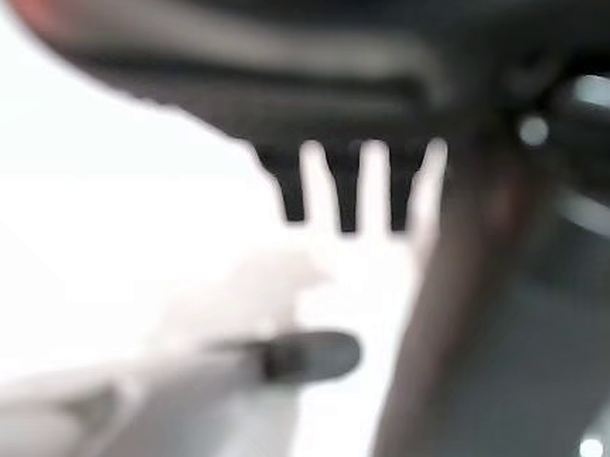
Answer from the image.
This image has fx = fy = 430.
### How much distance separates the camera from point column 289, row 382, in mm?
Approximately 495 mm.

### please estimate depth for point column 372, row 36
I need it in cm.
5.1 cm.

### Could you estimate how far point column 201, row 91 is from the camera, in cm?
It's 6.7 cm away.

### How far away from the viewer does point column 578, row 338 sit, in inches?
Point column 578, row 338 sits about 2.2 in away.

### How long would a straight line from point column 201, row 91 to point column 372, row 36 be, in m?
It comes to 0.027 m.

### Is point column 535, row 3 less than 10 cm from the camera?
yes

